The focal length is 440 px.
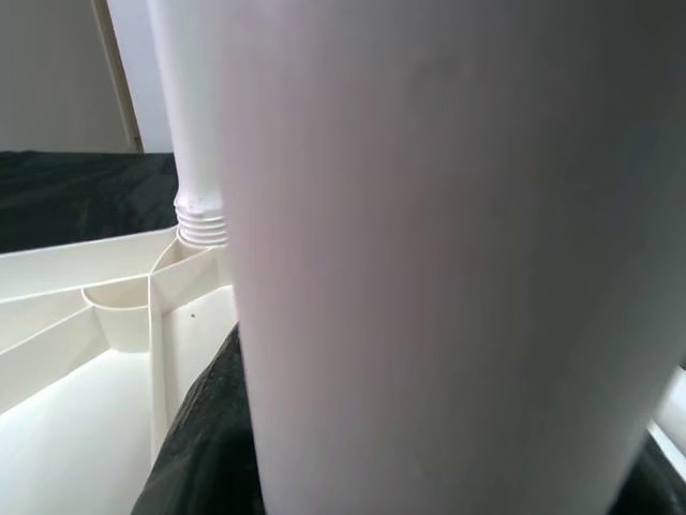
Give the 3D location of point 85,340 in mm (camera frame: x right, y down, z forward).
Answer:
(-168, 58, 280)

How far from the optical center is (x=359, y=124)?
5.1cm

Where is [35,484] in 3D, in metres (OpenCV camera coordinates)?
(-0.147, 0.111, 0.206)

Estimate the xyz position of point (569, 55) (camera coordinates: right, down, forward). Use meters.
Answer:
(0.024, -0.021, 0.046)

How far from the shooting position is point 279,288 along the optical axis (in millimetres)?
62

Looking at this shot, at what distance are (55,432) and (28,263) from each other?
0.558 ft

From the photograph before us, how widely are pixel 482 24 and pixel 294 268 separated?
0.121 ft

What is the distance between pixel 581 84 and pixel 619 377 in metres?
0.04

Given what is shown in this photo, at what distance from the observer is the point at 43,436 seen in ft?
0.75

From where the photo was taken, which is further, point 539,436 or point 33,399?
point 33,399

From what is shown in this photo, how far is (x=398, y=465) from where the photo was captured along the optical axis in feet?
0.20

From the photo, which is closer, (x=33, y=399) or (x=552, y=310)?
(x=552, y=310)

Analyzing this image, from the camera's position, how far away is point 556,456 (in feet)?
0.21

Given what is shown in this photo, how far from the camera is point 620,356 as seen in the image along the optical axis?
5.9cm

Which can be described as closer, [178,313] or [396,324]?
[396,324]

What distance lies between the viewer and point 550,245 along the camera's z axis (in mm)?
52

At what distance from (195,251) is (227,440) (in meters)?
0.31

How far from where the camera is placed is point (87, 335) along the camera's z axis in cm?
28.1

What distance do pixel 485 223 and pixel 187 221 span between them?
1.076ft

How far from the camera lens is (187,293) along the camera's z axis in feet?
1.13

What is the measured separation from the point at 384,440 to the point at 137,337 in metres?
0.27
